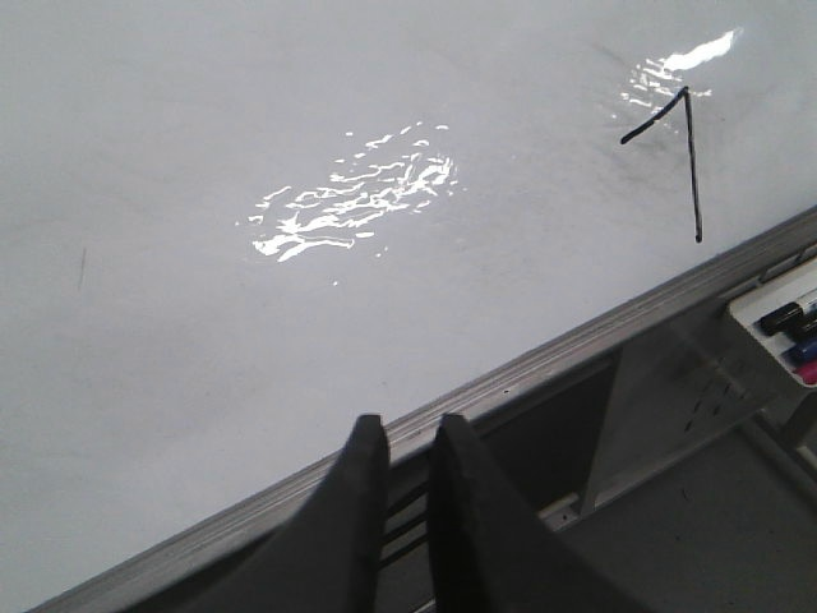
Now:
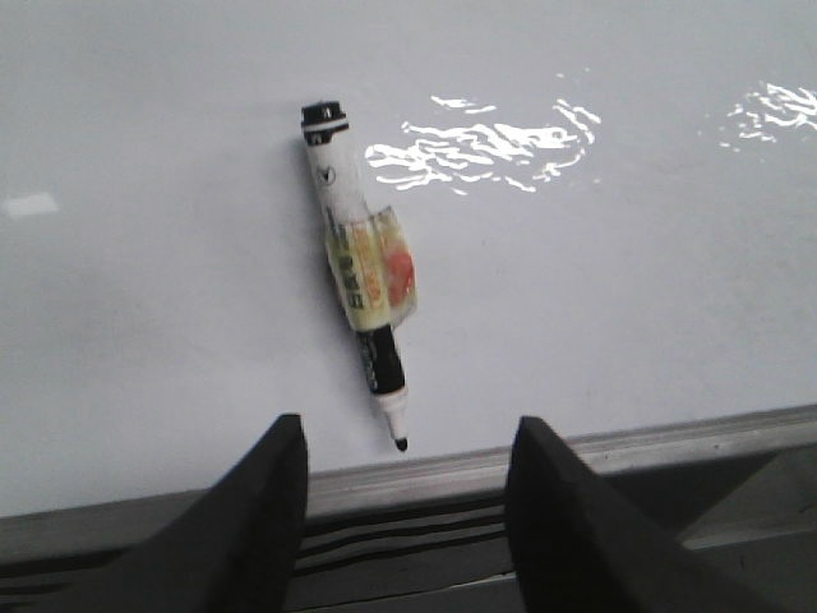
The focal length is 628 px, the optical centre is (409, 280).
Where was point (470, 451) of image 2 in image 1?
[299, 468]
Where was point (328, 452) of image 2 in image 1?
[167, 515]
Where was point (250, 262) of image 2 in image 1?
[29, 368]
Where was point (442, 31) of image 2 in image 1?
[135, 124]
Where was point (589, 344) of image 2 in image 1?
[367, 340]
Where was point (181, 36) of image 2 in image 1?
out of view
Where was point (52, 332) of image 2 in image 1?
out of view
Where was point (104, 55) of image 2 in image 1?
out of view
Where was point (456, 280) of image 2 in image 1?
[228, 324]
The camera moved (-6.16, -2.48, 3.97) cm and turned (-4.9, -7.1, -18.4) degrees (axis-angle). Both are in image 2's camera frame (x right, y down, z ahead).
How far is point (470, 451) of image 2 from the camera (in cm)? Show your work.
Match in image 1: (299, 468)
Lens distortion: small
Without the rotation = (299, 468) rotated by (4.9, 7.1, 18.4) degrees = (335, 379)
Disparity in x = 335 - 470 = -135 px
Pixels from centre = 335 - 409 = -74 px
Depth = (focal length * move right - pixels from centre * move ahead) / disparity = (628 * (-6.16) - (-74) * 3.97) / (-135) = (-3868.48 - (-293.78)) / (-135) = -3574.7 / (-135) = 26.5 cm
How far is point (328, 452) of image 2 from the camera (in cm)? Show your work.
Match in image 1: (167, 515)
Lens distortion: small
Without the rotation = (167, 515) rotated by (4.9, 7.1, 18.4) degrees = (207, 378)
Disparity in x = 207 - 328 = -121 px
Pixels from centre = 207 - 409 = -202 px
Depth = (focal length * move right - pixels from centre * move ahead) / disparity = (628 * (-6.16) - (-202) * 3.97) / (-121) = (-3868.48 - (-801.94)) / (-121) = -3066.54 / (-121) = 25.3 cm
